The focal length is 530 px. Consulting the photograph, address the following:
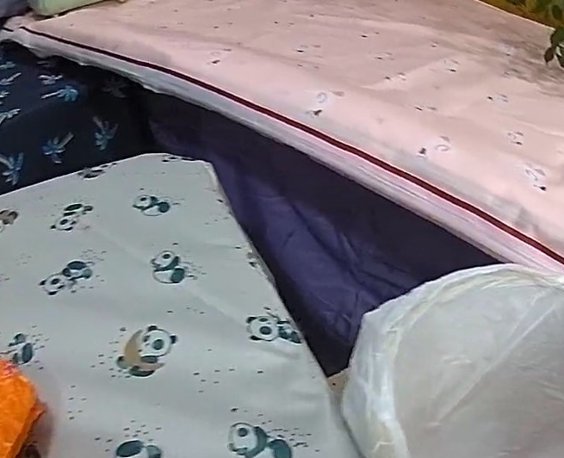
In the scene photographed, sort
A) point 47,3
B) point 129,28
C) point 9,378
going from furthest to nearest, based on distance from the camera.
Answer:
1. point 47,3
2. point 129,28
3. point 9,378

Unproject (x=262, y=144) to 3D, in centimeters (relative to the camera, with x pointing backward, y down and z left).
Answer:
(-70.0, -11.3, 2.8)

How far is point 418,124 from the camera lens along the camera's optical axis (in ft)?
1.369

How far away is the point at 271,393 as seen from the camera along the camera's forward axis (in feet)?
0.878

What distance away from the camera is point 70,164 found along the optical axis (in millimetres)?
742

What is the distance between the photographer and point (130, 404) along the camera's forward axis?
10.24 inches

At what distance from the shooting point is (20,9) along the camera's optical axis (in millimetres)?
855

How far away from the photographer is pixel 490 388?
1.234ft

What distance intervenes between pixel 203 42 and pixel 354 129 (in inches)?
9.80

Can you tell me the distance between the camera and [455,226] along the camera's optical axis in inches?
14.74

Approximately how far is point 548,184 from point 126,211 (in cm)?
32.5

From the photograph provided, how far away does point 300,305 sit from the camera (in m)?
0.797

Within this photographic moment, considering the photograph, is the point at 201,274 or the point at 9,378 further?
the point at 201,274

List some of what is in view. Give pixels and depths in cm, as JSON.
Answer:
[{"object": "low table", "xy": [178, 269], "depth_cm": 34.3}, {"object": "bed", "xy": [469, 121], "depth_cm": 46.6}, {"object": "lined bin", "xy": [556, 408], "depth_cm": 36.3}]

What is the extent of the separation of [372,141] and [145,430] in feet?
0.902

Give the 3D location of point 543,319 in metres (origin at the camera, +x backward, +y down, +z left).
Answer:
(-0.333, 0.059, -0.181)

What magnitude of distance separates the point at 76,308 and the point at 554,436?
0.380m

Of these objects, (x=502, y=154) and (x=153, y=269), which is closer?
(x=153, y=269)
